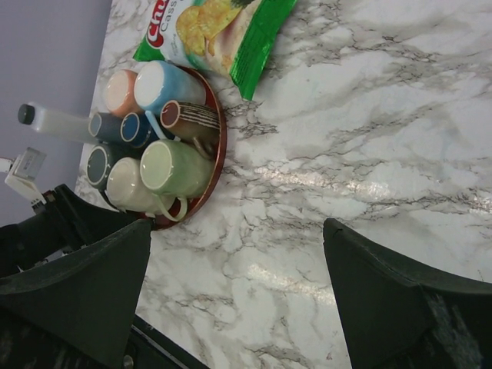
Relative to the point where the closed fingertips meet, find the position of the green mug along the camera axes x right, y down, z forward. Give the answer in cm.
(-9.8, -4.4, 27.3)
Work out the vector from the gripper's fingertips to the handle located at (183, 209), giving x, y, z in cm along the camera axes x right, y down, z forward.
(-10.2, 1.9, 35.5)
